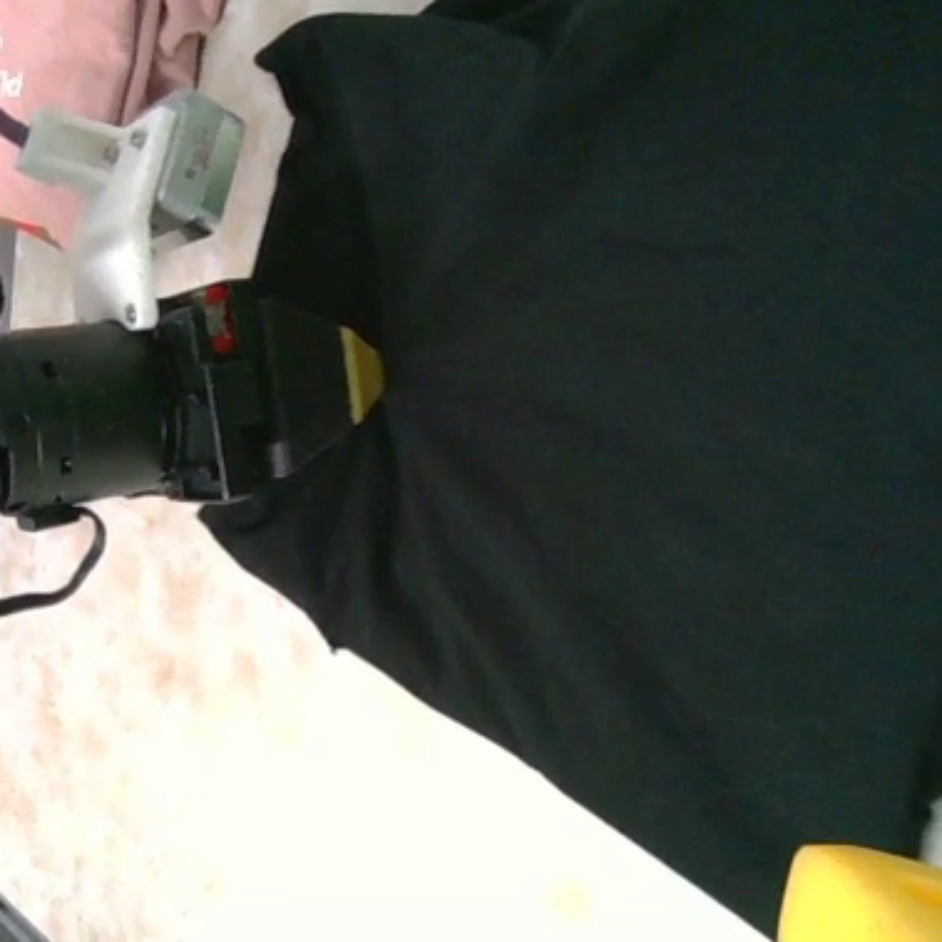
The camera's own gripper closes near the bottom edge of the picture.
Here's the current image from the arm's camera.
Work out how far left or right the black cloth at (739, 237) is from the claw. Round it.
Right 10 centimeters.

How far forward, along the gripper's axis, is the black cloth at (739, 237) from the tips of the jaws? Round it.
Approx. 21 centimeters.

